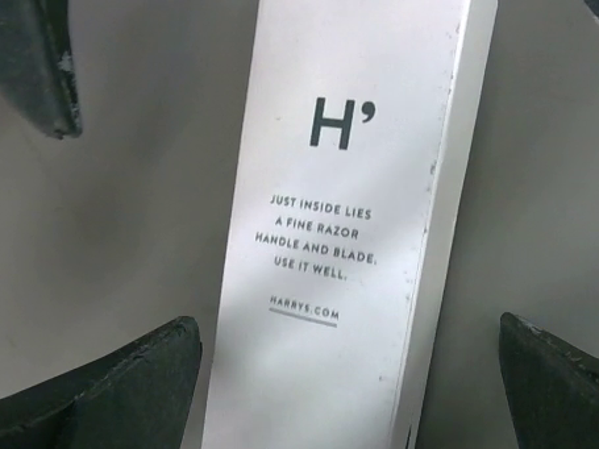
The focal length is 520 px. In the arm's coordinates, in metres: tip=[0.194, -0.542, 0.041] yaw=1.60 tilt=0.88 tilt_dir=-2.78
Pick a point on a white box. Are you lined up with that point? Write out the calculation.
White box: at (373, 36)
Going straight down, the gripper lands at: (347, 330)
Error right in the picture ≈ 0.015 m
Error up in the picture ≈ 0.075 m
Picture right, in the arm's axes = (cos(yaw), sin(yaw)) = (cos(1.60), sin(1.60)) = (-0.029, 1.000)
Picture up, in the arm's axes = (-sin(yaw), cos(yaw)) = (-1.000, -0.029)
Move = error right · picture right + error up · picture up = 0.015 · (-0.029, 1.000) + 0.075 · (-1.000, -0.029) = (-0.075, 0.013) m
Goal = tip + move = (0.194, -0.542) + (-0.075, 0.013) = (0.119, -0.529) m
Length of the move = √((-0.075)² + 0.013²) = 0.076 m
Lined up (within 0.02 m)? 0.076 ≥ 0.02, so no
